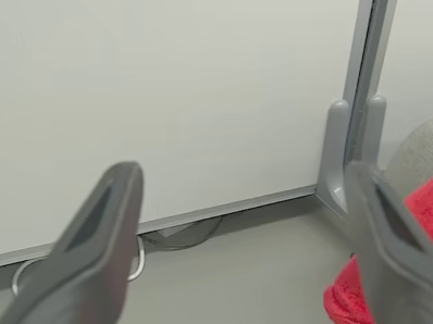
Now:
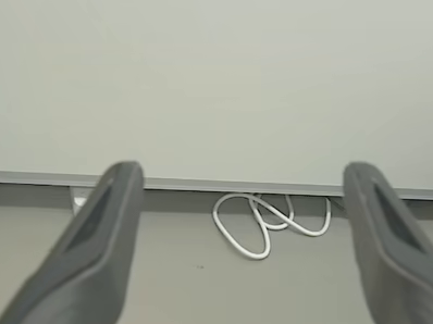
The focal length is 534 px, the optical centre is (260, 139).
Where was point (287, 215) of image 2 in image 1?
hidden
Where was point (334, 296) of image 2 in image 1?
out of view
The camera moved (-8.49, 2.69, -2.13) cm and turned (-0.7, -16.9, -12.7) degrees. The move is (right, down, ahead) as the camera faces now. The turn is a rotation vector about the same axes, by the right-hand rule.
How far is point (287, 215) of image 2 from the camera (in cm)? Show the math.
In image 1: hidden, so can't triangulate
Estimated depth ≈ 88.3 cm
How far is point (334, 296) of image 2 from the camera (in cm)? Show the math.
In image 1: out of view, so can't triangulate
Estimated depth ≈ 74.4 cm
